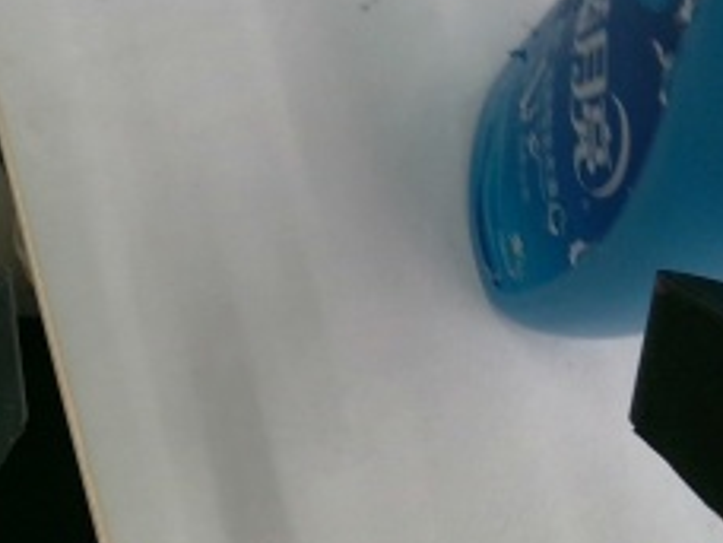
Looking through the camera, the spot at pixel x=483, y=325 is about 21.4 cm away.
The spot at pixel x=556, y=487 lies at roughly 20.9 cm from the camera.
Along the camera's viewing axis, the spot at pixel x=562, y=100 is 15.9 cm out.
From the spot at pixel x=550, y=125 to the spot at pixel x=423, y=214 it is 5.9 cm.
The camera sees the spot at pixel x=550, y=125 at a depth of 16.5 cm.
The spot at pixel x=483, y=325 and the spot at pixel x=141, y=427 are 10.5 cm apart.
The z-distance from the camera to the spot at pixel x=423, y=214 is 21.6 cm.
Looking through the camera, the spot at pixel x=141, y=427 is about 19.2 cm away.
